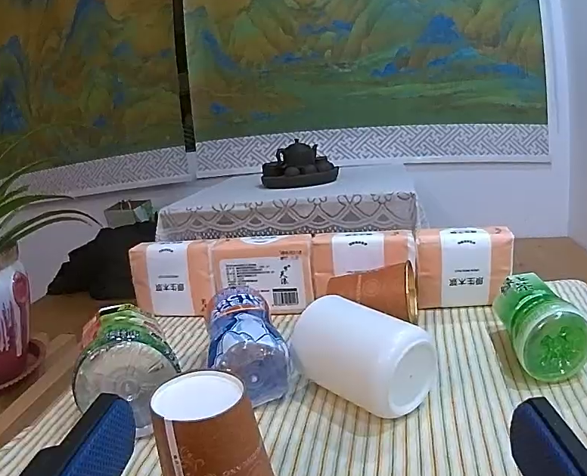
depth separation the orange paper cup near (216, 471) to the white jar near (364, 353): 0.10m
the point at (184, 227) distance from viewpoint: 1.27m
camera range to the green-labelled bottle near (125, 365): 0.31m
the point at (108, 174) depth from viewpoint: 2.01m
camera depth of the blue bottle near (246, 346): 0.34m
